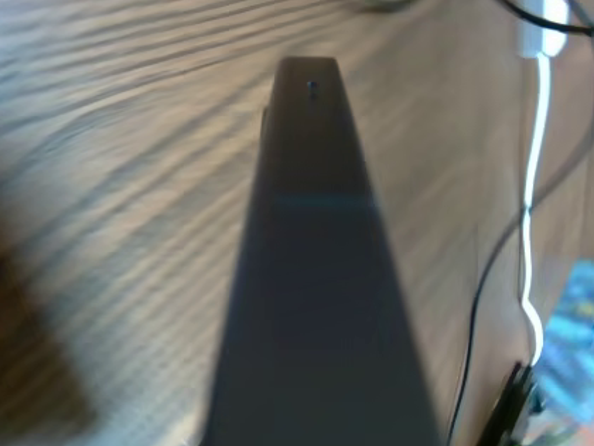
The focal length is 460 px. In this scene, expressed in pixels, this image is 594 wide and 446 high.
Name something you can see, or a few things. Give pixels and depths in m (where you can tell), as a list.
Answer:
- thick white cord (536,149)
- dark slab (309,264): 0.060 m

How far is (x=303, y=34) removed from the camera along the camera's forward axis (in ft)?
0.666

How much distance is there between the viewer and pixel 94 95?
135mm

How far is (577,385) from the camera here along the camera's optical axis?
3.484 feet

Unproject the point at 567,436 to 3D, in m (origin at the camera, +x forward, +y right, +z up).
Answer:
(1.138, 0.664, -0.525)

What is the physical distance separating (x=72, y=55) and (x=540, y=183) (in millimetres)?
583

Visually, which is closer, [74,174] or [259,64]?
[74,174]

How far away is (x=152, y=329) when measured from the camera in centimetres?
16.1

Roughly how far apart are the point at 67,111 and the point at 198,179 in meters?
0.052

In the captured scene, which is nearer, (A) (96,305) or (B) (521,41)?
(A) (96,305)

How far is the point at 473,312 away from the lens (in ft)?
1.470

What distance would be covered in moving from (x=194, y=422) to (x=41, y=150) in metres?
0.121

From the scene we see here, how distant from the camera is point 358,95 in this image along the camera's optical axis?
24.3 cm

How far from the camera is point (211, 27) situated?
0.540 feet

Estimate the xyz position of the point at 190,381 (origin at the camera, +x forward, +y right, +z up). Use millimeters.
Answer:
(178, -42, -63)

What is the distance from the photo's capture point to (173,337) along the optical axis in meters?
0.169

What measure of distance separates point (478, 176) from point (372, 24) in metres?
0.208
